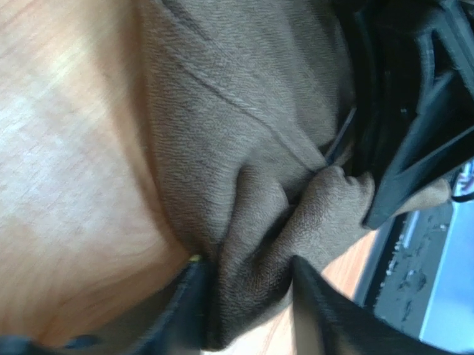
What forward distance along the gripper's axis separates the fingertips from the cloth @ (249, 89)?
4.6 centimetres.

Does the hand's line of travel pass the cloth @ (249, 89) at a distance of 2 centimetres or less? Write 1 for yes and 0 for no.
0

